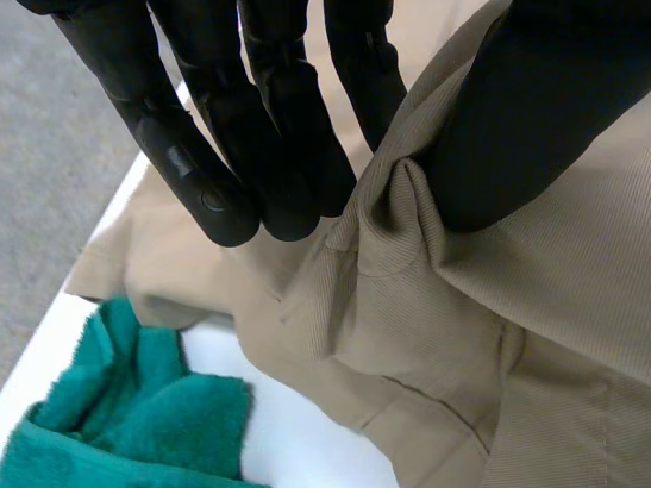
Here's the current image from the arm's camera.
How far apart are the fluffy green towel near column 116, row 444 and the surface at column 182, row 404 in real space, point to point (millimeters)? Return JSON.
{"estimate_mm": 32}
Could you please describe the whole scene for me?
A black robotic hand is gripping a piece of tan fabric with stitched seams, which is spread over a white surface. A fuzzy green cloth lies nearby, and a grey floor can be seen beyond the edge of the surface.
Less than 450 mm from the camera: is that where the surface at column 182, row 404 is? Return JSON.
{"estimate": true}
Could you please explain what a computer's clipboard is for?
It temporarily holds copied or cut content so that it can be pasted elsewhere.
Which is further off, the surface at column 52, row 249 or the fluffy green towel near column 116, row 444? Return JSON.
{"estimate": "surface at column 52, row 249"}
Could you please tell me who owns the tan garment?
Sorry, the photo can't show that.
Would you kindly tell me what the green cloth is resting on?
The white surface.
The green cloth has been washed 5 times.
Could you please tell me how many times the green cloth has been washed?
5 times.
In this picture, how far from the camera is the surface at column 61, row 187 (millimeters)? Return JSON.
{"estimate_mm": 511}
